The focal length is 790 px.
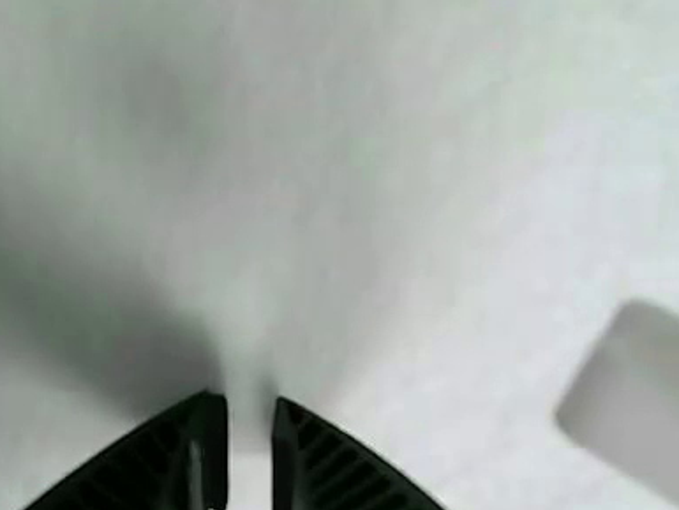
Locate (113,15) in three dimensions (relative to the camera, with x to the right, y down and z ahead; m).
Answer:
(-0.031, -0.033, 0.111)

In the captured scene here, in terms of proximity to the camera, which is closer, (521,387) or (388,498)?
(388,498)

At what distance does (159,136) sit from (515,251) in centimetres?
6.0

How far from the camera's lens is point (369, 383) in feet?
0.45

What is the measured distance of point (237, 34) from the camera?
0.383 feet

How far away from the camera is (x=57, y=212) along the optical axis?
11.9 centimetres

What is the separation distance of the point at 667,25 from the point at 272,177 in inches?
2.50

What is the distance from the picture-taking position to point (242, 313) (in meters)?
0.13

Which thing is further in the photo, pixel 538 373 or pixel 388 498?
pixel 538 373

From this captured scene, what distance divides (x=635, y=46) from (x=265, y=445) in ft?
0.28

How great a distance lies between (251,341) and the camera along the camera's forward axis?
0.429ft

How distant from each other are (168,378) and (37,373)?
0.84 inches

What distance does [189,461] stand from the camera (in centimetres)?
11.1

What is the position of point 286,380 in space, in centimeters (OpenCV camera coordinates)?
(-0.9, 2.1, 13.4)

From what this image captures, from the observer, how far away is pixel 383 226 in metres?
0.13

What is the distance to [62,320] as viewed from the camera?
0.12 meters

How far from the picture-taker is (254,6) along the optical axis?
11.5cm

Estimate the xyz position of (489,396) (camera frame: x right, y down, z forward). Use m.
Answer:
(0.026, 0.025, 0.142)

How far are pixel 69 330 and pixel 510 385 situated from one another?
76 millimetres

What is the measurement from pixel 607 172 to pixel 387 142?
36 mm

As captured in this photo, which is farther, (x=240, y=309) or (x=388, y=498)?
(x=240, y=309)
